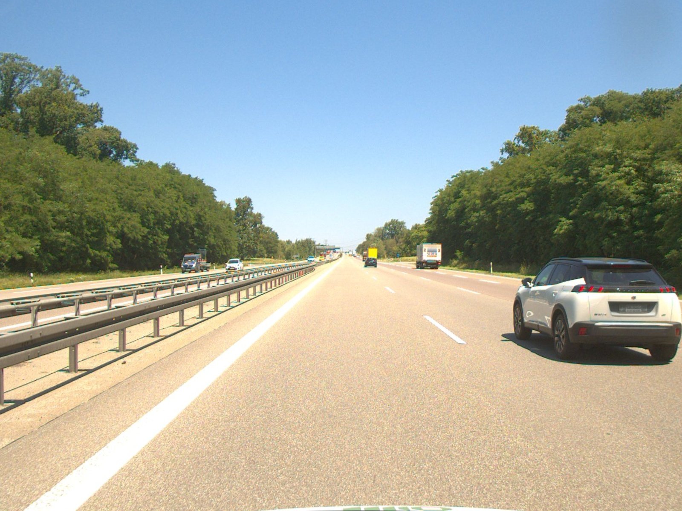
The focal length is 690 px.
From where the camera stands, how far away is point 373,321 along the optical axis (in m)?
16.4

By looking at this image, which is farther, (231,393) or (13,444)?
(231,393)

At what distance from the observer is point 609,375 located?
357 inches

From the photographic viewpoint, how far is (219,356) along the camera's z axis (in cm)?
1066

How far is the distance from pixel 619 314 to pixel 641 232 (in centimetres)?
4630

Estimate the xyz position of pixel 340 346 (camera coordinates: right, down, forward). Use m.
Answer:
(0.00, 1.48, 11.75)

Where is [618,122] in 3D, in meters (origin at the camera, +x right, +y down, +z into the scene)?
(25.25, -11.58, 61.82)

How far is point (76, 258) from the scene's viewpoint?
240 feet

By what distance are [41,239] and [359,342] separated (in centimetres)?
6000

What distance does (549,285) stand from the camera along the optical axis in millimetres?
11032

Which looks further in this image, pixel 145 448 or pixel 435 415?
pixel 435 415

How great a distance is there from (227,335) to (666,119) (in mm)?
39995

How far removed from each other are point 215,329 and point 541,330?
261 inches

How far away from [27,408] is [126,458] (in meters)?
2.50

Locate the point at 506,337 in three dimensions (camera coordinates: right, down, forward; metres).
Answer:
(3.21, 1.52, 13.25)

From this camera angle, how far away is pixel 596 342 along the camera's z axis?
30.3ft

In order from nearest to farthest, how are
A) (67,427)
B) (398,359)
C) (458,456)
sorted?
(458,456) → (67,427) → (398,359)

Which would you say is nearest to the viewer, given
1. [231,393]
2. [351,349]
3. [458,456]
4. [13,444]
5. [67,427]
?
[458,456]

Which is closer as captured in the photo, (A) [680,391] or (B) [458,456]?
(B) [458,456]

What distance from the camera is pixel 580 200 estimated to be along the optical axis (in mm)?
58857

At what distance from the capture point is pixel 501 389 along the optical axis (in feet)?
26.3

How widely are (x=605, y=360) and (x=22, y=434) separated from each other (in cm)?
685

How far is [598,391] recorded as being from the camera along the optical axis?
8014 millimetres
